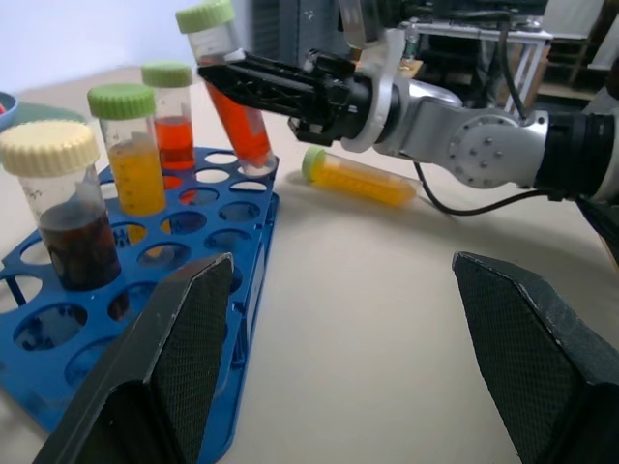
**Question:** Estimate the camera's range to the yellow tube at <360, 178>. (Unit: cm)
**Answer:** 37.1 cm.

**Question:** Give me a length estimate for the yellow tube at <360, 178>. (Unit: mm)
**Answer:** 112 mm or so.

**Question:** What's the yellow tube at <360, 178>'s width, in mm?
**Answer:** Roughly 32 mm.

